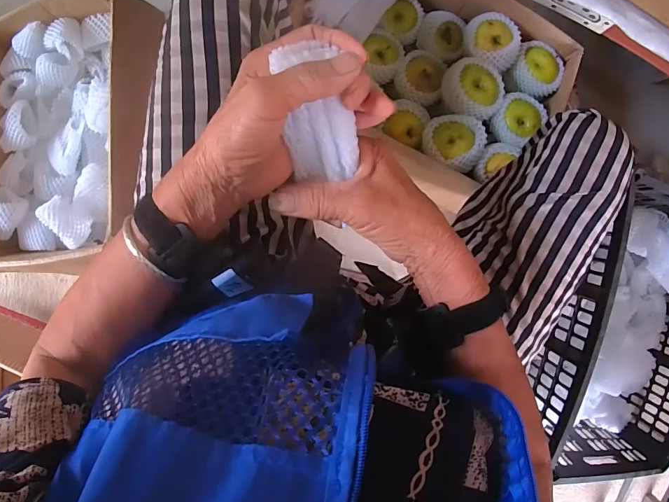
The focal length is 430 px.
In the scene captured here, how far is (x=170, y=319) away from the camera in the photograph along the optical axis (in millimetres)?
337

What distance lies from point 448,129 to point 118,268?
0.44 m

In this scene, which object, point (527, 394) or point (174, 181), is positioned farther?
point (527, 394)

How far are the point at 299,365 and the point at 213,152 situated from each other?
130mm

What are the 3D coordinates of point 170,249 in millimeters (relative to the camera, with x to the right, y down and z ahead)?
(-105, 0, 264)

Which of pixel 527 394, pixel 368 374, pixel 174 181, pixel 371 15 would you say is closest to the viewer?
pixel 368 374

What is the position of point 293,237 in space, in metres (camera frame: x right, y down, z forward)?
(-0.040, -0.013, 0.424)

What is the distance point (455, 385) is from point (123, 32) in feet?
1.87

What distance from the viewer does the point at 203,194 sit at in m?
0.26

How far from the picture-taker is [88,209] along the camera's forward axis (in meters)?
0.59

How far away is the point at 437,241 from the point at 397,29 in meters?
0.44

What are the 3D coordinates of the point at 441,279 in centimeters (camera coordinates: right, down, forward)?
(7.5, 2.0, 29.6)

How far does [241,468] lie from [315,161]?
0.20m

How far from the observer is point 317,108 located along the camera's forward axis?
0.26 metres

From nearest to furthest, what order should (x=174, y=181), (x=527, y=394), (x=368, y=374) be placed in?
1. (x=368, y=374)
2. (x=174, y=181)
3. (x=527, y=394)

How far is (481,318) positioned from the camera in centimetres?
29.4

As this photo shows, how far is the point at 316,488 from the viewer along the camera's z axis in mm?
162

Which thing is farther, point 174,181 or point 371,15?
point 371,15

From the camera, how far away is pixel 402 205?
0.919ft

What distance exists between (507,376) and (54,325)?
0.34 metres

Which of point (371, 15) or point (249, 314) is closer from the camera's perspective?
point (249, 314)

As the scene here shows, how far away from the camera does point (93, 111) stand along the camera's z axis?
0.53m

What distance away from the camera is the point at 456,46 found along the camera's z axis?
0.58 m
